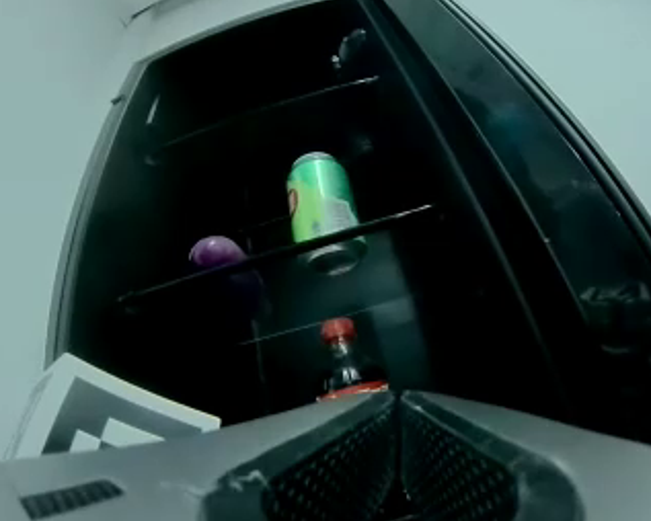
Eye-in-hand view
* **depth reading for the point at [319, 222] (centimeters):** 27.0
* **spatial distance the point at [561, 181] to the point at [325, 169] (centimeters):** 22.3
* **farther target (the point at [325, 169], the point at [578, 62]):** point at [578, 62]
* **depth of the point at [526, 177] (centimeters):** 13.0
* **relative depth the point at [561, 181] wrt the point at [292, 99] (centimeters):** -23.2
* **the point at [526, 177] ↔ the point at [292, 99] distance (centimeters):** 29.9
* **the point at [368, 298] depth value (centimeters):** 49.1
